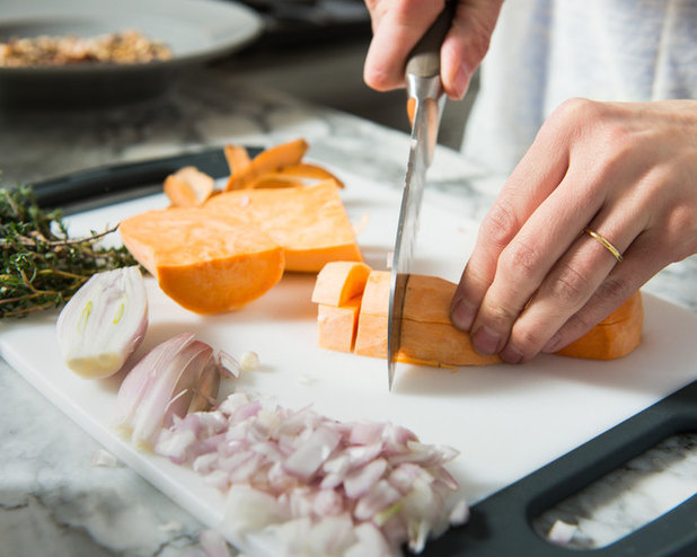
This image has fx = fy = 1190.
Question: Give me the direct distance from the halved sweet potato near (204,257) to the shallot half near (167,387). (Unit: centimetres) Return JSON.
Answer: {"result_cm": 7.8}

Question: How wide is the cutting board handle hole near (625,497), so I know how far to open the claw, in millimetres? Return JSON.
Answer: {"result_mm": 23}

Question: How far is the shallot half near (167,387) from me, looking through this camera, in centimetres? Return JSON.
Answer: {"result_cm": 44.9}

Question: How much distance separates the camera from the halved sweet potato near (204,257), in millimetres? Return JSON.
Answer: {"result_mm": 508}

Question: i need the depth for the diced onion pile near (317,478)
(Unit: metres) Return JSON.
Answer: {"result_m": 0.412}

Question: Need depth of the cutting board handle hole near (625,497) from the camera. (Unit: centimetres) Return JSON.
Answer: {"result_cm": 44.0}

